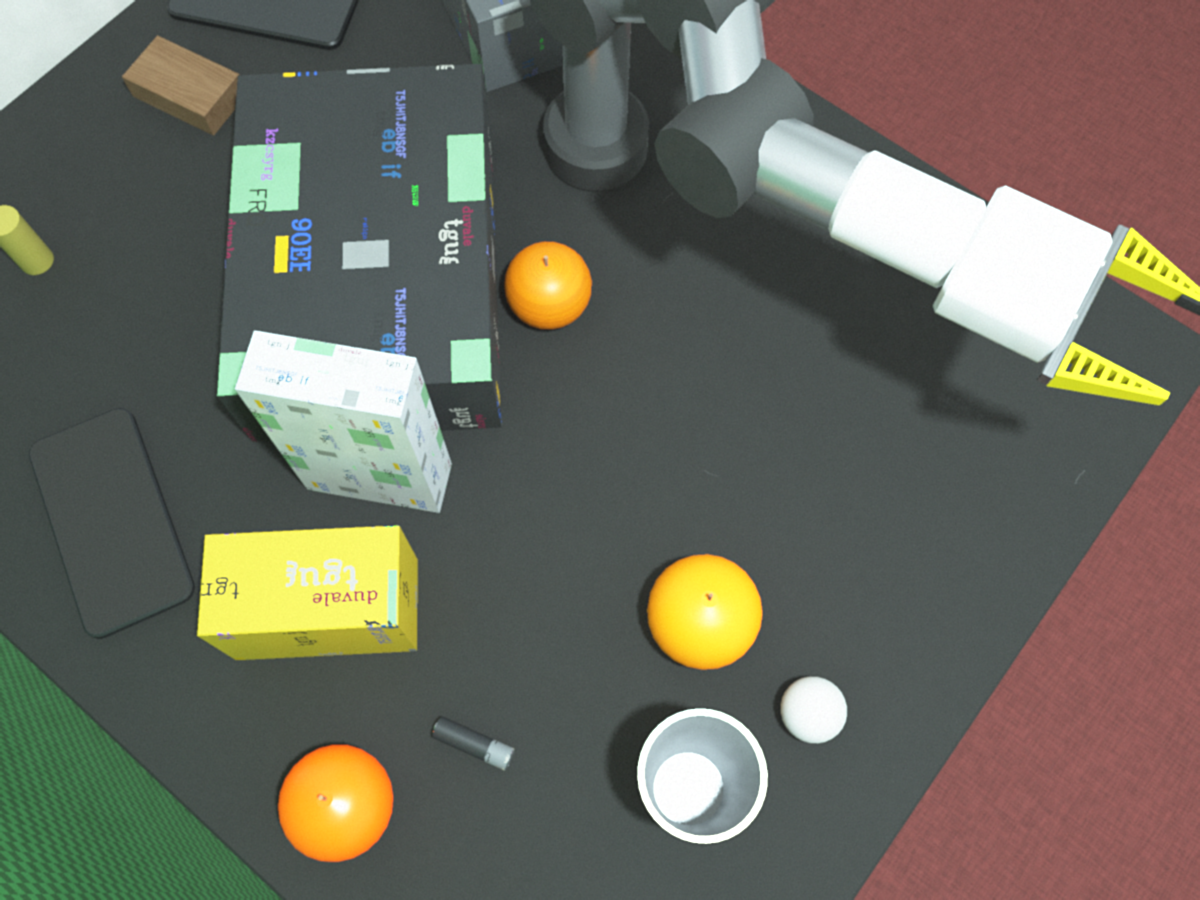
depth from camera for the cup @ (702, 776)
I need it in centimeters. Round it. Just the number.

69

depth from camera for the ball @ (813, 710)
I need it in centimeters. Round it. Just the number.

67

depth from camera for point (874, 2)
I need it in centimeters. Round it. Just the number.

193

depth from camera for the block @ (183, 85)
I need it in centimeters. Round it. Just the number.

85

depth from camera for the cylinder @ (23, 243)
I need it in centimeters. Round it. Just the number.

79

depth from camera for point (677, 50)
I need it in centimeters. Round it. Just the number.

63

